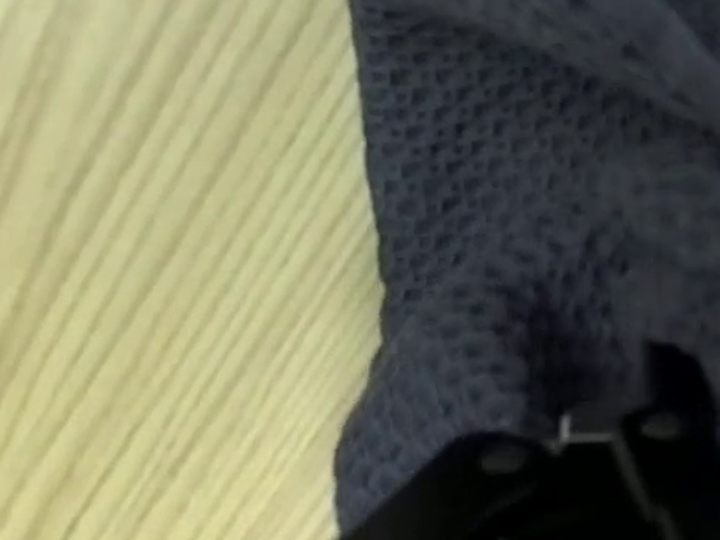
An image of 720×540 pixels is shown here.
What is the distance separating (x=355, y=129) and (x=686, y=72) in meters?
0.09

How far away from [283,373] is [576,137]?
100mm

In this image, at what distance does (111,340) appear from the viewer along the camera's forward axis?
0.25 metres

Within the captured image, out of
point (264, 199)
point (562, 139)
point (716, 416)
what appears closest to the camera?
point (716, 416)

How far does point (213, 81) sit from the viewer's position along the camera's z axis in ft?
0.74

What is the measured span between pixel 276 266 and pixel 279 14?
0.05 metres

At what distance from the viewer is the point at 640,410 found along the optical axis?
12.7 cm

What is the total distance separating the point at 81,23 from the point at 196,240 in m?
0.05

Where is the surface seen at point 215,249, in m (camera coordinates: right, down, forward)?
(-0.029, -0.004, 0.236)

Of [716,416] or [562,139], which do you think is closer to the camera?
[716,416]

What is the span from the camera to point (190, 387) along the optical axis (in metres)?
0.25

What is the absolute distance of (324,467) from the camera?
248 millimetres

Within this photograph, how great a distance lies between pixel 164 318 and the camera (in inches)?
9.58

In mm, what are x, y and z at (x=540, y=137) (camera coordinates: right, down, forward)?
(29, -21, 174)

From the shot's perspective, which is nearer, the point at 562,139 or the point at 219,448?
the point at 562,139

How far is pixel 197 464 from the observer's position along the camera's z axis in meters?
0.25

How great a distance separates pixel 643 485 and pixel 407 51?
0.10 m

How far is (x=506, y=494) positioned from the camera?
11.4 cm

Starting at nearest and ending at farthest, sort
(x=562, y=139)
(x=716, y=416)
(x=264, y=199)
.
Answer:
(x=716, y=416), (x=562, y=139), (x=264, y=199)

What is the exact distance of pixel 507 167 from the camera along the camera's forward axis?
179 mm

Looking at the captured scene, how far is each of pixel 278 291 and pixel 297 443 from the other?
0.04 meters

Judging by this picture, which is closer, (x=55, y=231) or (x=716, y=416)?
(x=716, y=416)

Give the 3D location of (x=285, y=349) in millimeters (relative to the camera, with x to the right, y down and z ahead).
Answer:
(-15, 17, 241)
